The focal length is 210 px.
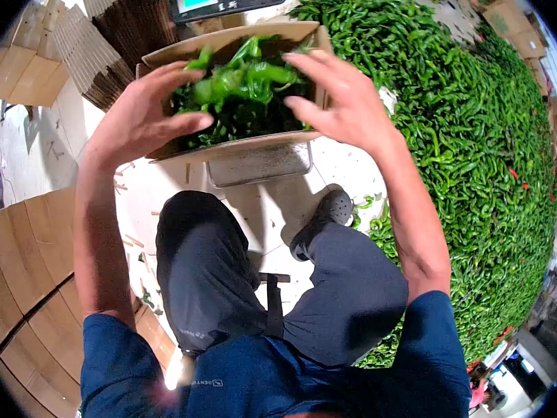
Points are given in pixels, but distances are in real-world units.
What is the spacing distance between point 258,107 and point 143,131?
27.0 cm

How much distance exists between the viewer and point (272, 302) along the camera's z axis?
44.3 centimetres

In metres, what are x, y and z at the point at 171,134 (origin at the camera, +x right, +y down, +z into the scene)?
(-0.109, -0.077, 0.189)

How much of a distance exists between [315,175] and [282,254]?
0.964 ft

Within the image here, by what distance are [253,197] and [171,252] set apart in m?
0.416

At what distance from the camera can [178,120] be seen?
187 mm

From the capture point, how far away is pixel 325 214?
2.139ft

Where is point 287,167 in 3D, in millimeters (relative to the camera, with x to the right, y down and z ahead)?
(25, -113, 575)

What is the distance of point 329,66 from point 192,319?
39.9 cm

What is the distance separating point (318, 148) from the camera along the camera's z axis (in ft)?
2.154

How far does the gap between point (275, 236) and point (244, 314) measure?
37.7 centimetres

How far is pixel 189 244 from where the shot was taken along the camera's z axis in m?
0.274

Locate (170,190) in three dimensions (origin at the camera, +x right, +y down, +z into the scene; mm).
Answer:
(-363, -62, 651)

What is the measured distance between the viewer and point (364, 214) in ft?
2.350

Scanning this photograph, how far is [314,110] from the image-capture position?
22.5cm

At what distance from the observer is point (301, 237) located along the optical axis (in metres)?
0.673

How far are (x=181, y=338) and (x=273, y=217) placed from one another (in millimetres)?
470

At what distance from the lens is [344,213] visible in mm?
662
